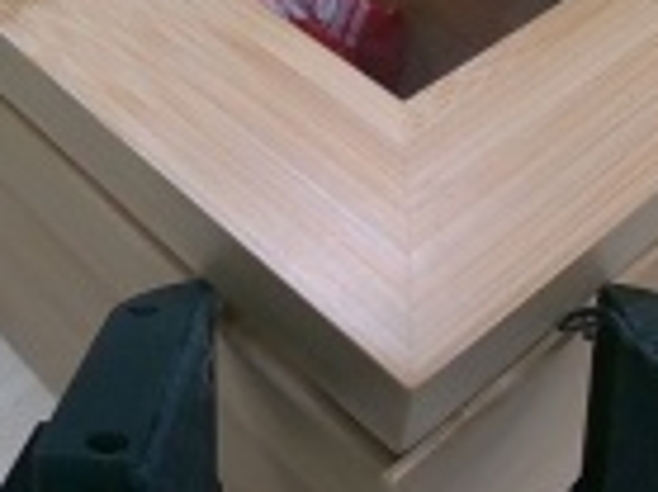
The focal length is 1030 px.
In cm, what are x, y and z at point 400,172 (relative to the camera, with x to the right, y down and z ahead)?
(0.6, -0.6, 8.8)

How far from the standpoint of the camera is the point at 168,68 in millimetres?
95

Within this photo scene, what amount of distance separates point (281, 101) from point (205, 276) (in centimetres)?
1.7

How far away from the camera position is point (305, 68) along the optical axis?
0.314 feet

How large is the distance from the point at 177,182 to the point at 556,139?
3.3 centimetres

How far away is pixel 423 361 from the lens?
0.08 m

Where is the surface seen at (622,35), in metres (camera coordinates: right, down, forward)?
(0.028, -0.020, 0.100)

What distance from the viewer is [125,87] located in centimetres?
9.4

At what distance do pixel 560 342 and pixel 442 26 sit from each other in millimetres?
91

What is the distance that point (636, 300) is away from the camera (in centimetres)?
9.0

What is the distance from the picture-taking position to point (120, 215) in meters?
0.10

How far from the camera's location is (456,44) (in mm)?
173

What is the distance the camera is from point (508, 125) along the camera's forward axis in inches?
3.62

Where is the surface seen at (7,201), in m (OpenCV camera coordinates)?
(-0.042, -0.006, 0.134)

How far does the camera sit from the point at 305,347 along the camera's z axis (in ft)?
0.28
